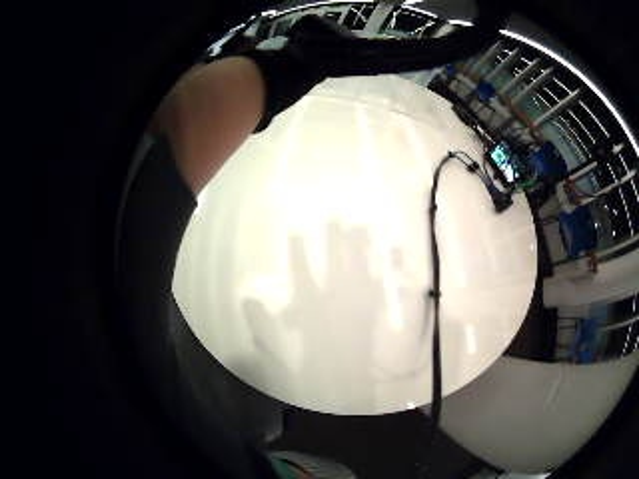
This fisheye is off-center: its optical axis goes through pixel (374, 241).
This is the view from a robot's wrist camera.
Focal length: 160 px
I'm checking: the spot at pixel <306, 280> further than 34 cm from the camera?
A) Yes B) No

B) No

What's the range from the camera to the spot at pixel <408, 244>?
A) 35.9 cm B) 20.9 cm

B) 20.9 cm

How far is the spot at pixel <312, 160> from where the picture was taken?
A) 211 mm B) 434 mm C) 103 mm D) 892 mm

A) 211 mm

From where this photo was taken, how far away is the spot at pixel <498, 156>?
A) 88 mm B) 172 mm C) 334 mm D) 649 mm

C) 334 mm

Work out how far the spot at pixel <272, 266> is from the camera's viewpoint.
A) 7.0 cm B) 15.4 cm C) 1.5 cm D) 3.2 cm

B) 15.4 cm

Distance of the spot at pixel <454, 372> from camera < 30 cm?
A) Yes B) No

A) Yes

